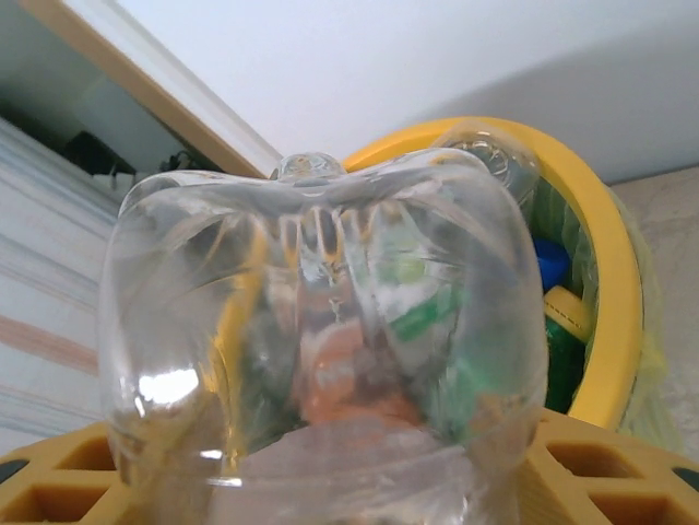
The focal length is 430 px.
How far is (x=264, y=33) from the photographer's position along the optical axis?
1.581 ft

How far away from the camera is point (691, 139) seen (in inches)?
18.31

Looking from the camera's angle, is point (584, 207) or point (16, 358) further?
point (16, 358)

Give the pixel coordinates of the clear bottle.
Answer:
(328,328)

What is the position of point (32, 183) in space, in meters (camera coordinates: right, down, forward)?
(-0.491, -0.119, 0.666)

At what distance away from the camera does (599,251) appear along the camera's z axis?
18.0cm

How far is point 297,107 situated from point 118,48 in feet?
0.79

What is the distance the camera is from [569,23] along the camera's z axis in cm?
39.5

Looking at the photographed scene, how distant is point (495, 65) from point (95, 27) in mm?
481

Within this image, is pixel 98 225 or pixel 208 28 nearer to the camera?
pixel 208 28

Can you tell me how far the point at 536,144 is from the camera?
0.753 ft

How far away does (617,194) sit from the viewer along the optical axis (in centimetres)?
51.4

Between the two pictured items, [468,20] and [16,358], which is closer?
[468,20]

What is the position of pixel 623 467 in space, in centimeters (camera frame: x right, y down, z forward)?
(4.2, 3.2, 6.6)

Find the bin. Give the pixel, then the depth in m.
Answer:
(613, 317), 0.164 m

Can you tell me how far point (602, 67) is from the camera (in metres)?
0.42

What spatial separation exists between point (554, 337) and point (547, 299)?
0.069ft

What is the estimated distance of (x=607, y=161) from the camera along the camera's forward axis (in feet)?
1.70

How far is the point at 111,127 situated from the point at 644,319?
3157mm
